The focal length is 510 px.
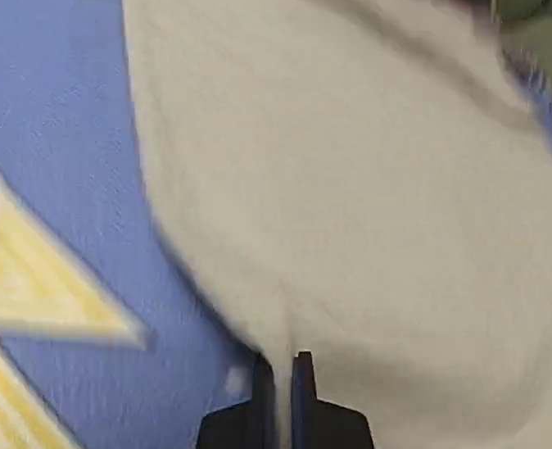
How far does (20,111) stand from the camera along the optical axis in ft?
0.536

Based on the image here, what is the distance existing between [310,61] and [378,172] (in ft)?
0.277

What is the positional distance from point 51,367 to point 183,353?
0.118 feet

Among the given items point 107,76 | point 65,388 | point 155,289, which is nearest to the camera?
point 65,388

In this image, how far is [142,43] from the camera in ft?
0.693

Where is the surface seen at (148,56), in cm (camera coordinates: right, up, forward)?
(-5.6, 7.4, 20.7)

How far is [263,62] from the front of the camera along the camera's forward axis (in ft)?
0.793

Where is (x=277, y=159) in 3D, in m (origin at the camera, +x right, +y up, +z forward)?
(0.000, 0.025, 0.196)

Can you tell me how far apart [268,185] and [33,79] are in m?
0.102

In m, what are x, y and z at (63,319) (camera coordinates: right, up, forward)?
(-0.056, -0.025, 0.123)

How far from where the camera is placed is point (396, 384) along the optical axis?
15.0 cm

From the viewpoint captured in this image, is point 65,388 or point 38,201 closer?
point 65,388

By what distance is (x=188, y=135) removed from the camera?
185 mm

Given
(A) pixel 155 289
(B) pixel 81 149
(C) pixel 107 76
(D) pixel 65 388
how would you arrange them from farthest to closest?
(C) pixel 107 76
(B) pixel 81 149
(A) pixel 155 289
(D) pixel 65 388

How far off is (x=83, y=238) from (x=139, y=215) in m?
0.020

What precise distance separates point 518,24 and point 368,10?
143.5 centimetres

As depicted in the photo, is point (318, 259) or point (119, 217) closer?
point (119, 217)

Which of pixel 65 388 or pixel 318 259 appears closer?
pixel 65 388

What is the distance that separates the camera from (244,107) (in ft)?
0.689

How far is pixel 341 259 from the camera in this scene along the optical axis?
0.175m

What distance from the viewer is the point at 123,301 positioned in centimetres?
13.3

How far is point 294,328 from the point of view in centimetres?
14.5

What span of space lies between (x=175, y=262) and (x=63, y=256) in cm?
3.3
